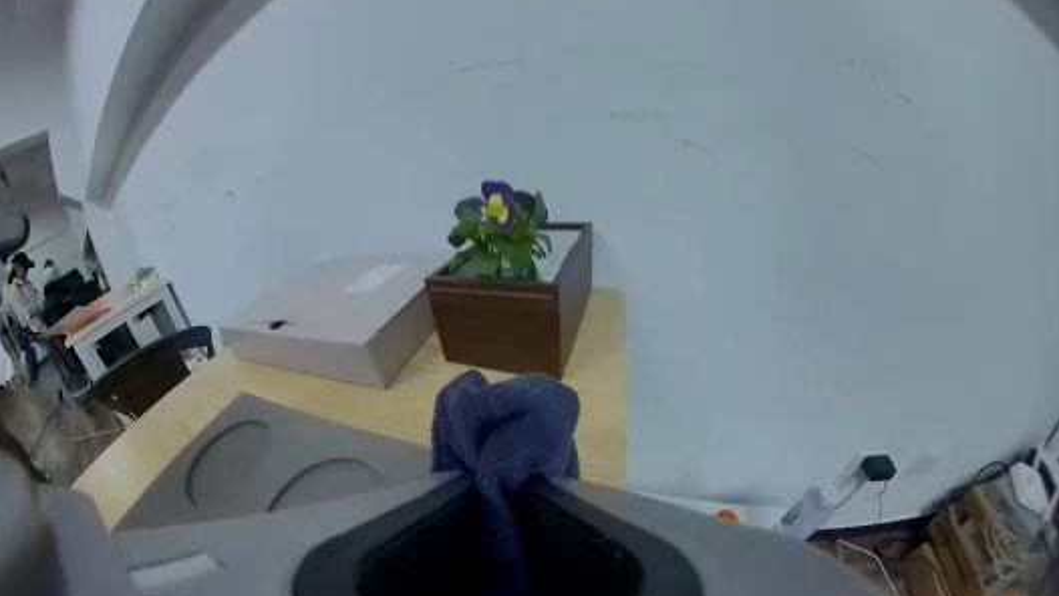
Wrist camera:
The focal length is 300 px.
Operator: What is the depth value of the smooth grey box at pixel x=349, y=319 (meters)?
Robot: Approximately 0.302 m.
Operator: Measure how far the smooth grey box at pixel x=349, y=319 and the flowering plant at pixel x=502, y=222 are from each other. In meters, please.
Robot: Approximately 0.192 m.
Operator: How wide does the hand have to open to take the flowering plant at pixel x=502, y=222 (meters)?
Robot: Approximately 0.084 m.
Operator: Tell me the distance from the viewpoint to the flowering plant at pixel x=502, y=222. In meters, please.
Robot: Approximately 0.240 m.
